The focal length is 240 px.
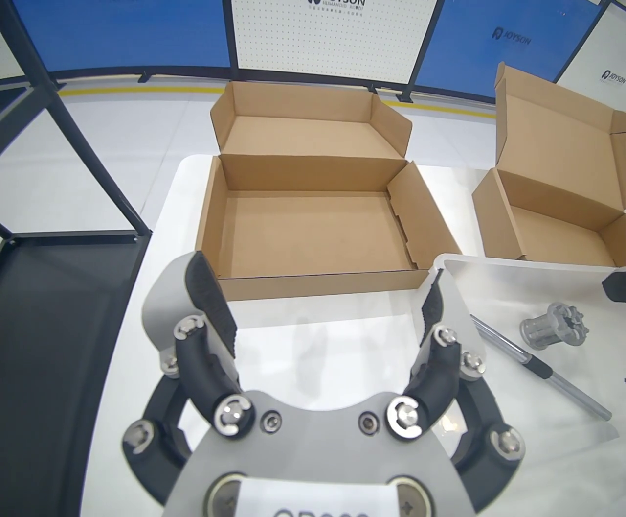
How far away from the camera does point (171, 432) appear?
73 millimetres

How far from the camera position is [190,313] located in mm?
85

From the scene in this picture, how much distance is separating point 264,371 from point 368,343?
0.428 feet

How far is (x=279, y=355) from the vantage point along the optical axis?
0.275 m

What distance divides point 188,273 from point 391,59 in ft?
7.737

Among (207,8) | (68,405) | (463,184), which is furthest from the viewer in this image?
(207,8)

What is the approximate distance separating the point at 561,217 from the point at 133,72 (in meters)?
2.465

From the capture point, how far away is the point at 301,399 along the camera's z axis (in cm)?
25.3

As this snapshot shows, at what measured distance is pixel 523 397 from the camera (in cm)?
27.3

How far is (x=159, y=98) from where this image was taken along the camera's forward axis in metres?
1.592

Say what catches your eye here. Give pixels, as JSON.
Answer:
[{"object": "black band", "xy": [538, 364]}]

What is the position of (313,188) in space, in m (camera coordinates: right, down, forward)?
(0.013, -0.129, 0.423)

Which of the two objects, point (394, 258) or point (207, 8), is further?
point (207, 8)

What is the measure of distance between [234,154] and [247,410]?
1.229 feet

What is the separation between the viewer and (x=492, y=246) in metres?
0.377

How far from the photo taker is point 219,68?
161.5cm

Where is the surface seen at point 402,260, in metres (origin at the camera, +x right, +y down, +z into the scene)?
(0.151, 0.001, 0.365)

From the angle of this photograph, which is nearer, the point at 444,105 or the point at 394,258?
the point at 394,258
